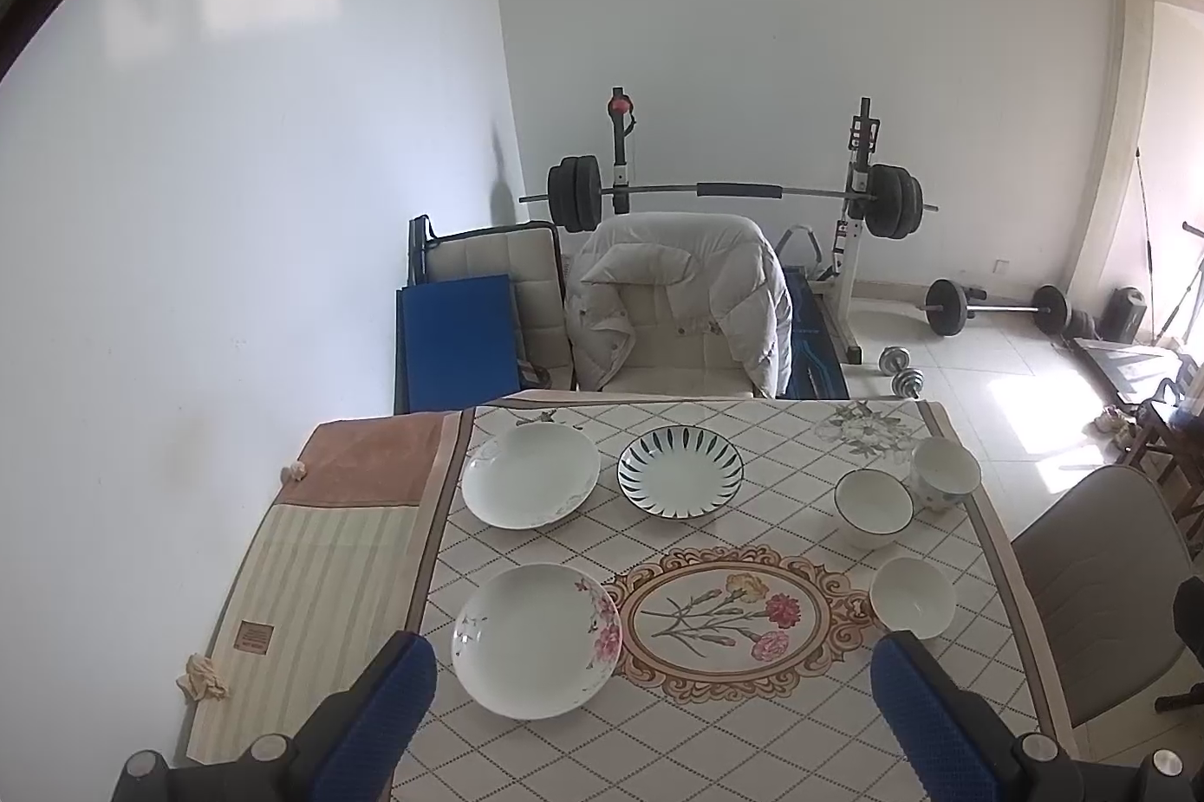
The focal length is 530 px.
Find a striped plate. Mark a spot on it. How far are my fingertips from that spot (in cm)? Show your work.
Where the fingertips would meet: pixel (649, 617), depth ~ 13.1 cm
Striped plate: pixel (680, 469), depth ~ 79.0 cm
Ahead = object depth - fingertip depth = 79.0 - 13.1 = 65.9 cm
Right of the fingertips ~ 4.5 cm
Down from the fingertips ~ -4.9 cm
Straight-line distance = sqrt(ahead**2 + right**2 + down**2) = sqrt(65.9**2 + 4.5**2 + (-4.9)**2) = 66.2 cm
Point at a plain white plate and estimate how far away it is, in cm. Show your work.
Location: (531, 475)
Edge pixels: (463, 498), (599, 453)
Apparent span = sqrt((599 - 463)**2 + (498 - 453)**2) = 143 px
Real span ~ 21.9 cm
Depth = focal length * real span / apparent span = 530 * 21.9 / 143 = 81.2 cm
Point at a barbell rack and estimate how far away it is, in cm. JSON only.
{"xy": [735, 191], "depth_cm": 185.5}
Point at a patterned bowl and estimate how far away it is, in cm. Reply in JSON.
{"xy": [945, 474], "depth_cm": 70.0}
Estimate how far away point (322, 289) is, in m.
0.884
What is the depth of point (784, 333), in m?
1.359
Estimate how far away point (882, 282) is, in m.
2.467
